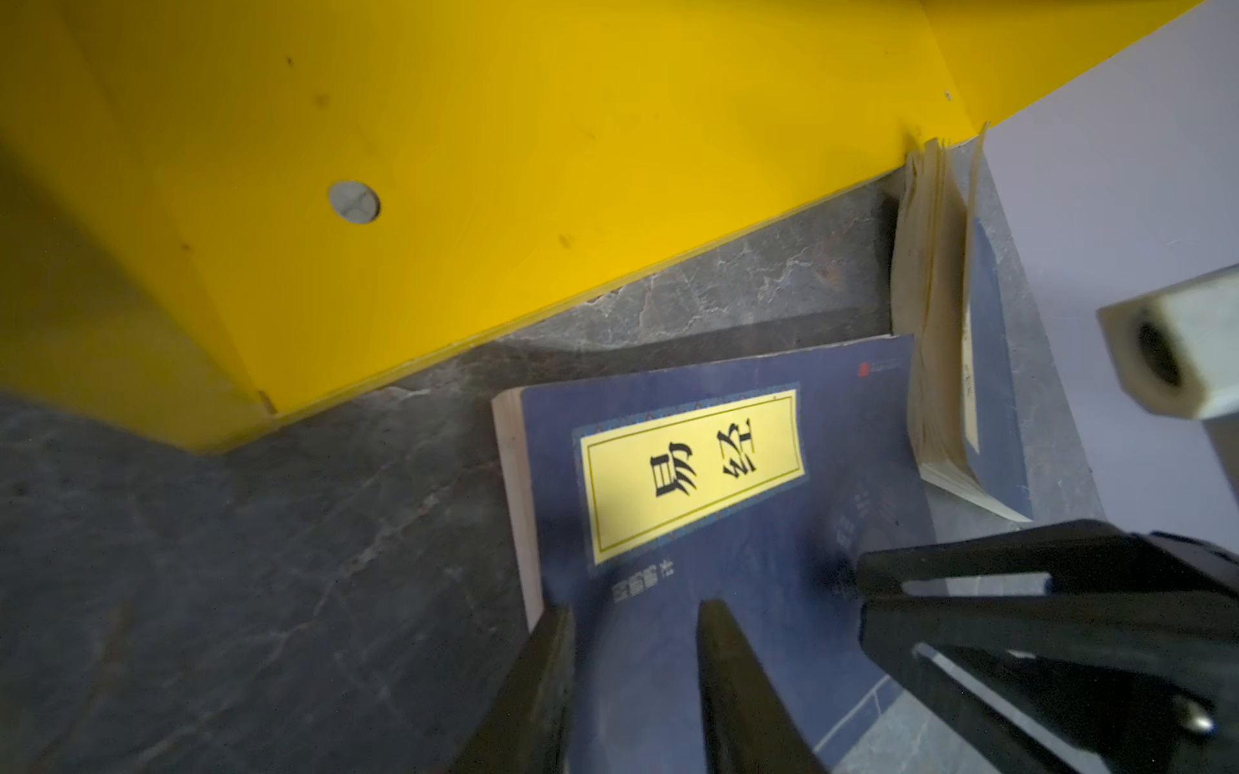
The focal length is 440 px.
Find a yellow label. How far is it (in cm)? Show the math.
Location: (673, 469)
Edges: (679, 413), (705, 516)
Size in the image = sqrt((705 - 679)**2 + (516 - 413)**2) = 106 px
Real size ~ 3.0 cm
Distance = focal length * real size / size in the image = 440 * 3.0 / 106 = 12.5 cm
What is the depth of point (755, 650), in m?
0.133
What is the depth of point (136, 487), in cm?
8.0
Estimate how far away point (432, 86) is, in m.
0.113
